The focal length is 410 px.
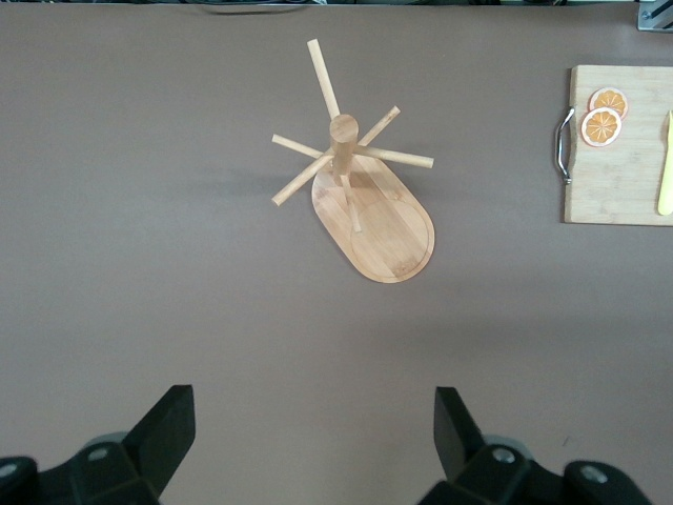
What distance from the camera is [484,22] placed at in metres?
0.621

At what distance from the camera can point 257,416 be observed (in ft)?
2.106

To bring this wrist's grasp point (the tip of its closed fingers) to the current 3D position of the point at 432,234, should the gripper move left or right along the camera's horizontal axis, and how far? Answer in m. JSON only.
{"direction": "right", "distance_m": 0.153}

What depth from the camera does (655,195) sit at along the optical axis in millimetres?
619

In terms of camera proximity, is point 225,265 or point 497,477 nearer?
point 497,477

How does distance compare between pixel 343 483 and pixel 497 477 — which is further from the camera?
pixel 343 483

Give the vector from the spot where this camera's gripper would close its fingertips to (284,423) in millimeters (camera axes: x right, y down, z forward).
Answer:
(-77, 201, 479)

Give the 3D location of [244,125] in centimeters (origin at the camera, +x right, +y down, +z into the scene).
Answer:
(-14.6, -20.1, 62.4)

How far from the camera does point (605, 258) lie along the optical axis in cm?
63.8

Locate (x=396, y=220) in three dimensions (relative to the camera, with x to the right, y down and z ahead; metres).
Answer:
(0.087, -0.055, 0.622)

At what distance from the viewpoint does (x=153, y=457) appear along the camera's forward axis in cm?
11.8

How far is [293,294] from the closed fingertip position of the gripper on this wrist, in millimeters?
474

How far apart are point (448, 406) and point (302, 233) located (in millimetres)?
514

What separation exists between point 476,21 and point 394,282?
42.0 cm

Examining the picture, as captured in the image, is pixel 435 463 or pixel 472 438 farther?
pixel 435 463

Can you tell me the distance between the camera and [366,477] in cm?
64.9

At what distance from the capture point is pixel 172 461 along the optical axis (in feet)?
0.438

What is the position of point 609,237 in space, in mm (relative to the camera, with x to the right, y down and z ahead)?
(425, -31, 637)

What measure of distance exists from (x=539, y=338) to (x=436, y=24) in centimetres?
51.3

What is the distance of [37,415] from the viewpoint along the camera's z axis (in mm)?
637

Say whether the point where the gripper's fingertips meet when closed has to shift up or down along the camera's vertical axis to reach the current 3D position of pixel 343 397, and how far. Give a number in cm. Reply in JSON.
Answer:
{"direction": "down", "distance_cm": 15.9}

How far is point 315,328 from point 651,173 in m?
0.567

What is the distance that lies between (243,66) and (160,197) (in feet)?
0.778

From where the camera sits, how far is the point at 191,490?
646 mm

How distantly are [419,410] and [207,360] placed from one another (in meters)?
0.343
